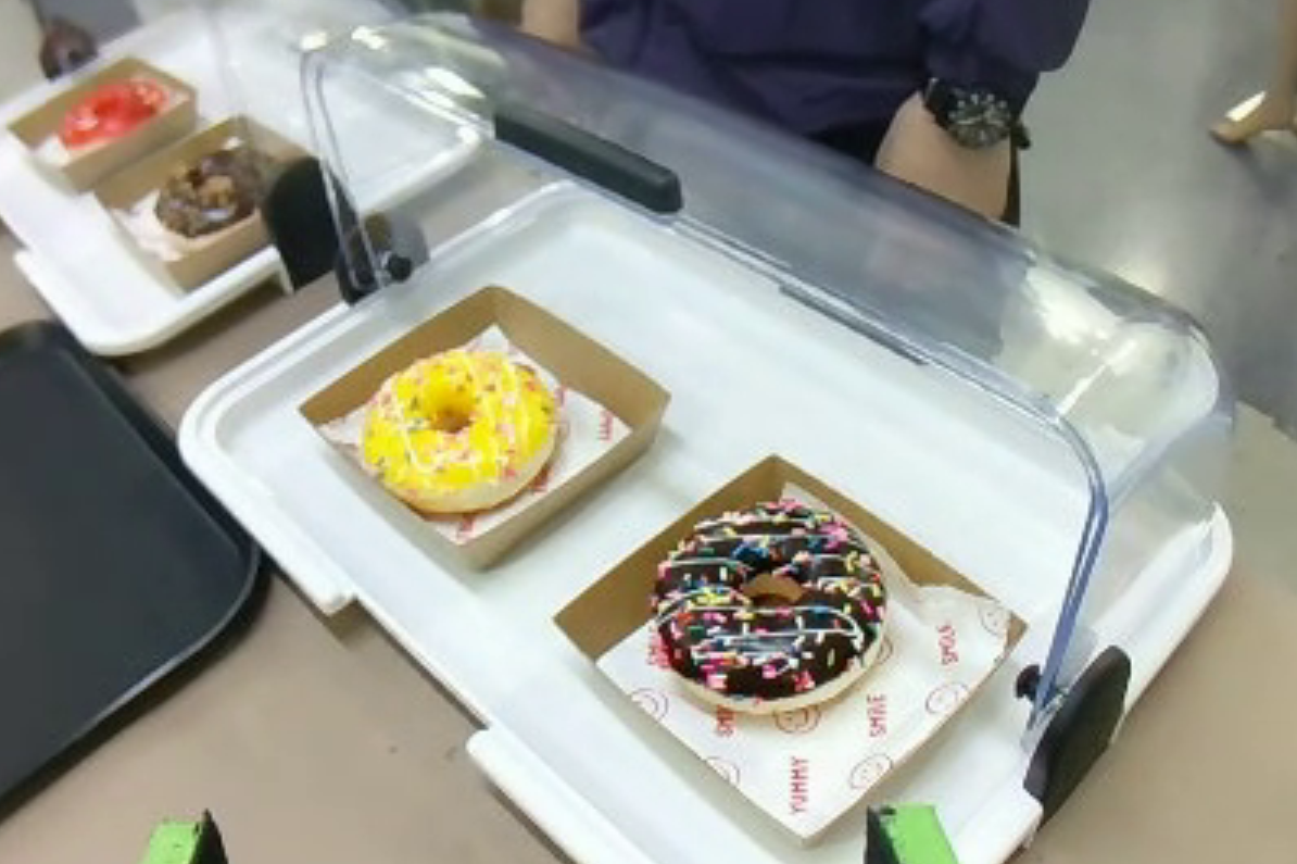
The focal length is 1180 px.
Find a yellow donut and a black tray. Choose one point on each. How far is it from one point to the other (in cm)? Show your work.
Yellow donut: at (464, 425), depth ≈ 56.5 cm
Black tray: at (1, 565), depth ≈ 57.4 cm
Offset across the image ≈ 26.8 cm
Depth offset = 57.4 - 56.5 = 0.9 cm
Total distance = √(offset across the image² + depth offset²) = √(26.8² + 0.9²) = 26.8 cm
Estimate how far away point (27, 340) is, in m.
0.71
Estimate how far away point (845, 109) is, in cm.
79.4
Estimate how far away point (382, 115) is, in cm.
55.2
